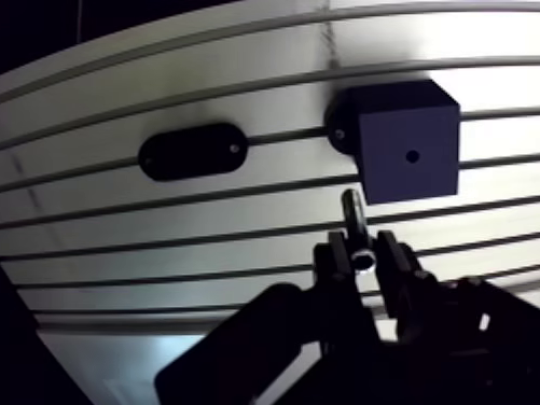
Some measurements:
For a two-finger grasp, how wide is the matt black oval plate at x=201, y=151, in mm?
~42mm
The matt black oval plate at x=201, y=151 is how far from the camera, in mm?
~353mm
